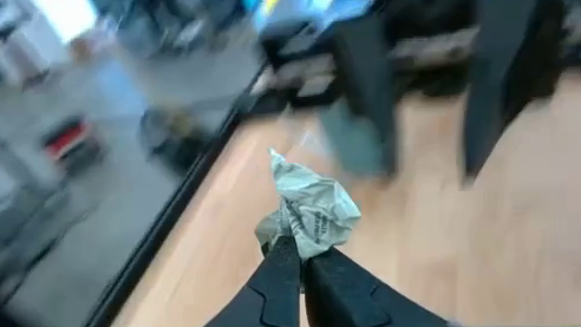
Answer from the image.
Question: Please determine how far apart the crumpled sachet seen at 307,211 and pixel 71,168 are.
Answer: 3.53 m

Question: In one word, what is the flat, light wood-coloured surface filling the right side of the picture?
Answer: Table

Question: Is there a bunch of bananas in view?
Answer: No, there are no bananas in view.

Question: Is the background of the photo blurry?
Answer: Yes, the background is blurry.

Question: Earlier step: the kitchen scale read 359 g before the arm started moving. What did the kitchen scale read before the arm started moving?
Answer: It read 359 g.

